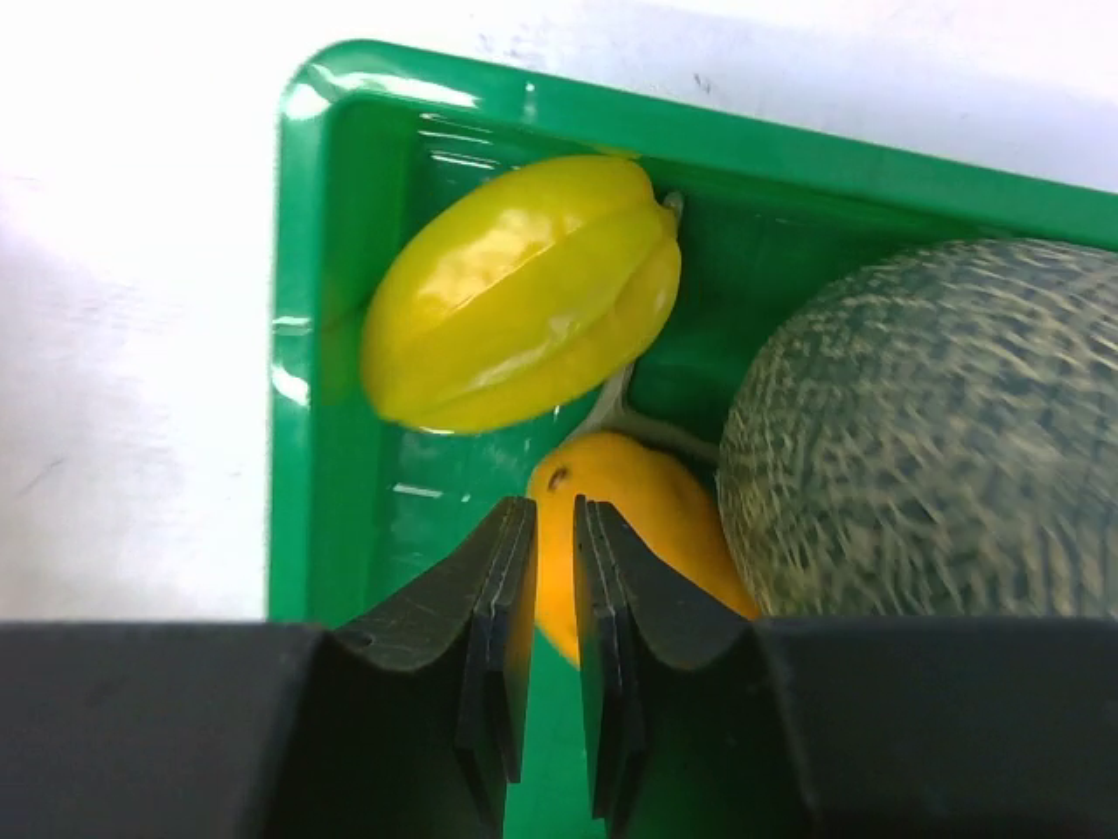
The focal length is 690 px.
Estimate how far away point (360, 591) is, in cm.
23.7
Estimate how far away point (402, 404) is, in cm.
19.1
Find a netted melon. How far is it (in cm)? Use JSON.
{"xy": [926, 455], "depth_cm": 12.2}
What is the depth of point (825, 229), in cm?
20.8
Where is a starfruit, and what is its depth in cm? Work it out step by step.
Pixel: (526, 315)
Opposite edges: (461, 199), (578, 396)
Size in the image = sqrt((578 - 461)^2 + (396 - 199)^2) = 229 px
Real size ≈ 5.9 cm
Distance = focal length * real size / size in the image = 690 * 5.9 / 229 = 17.8 cm
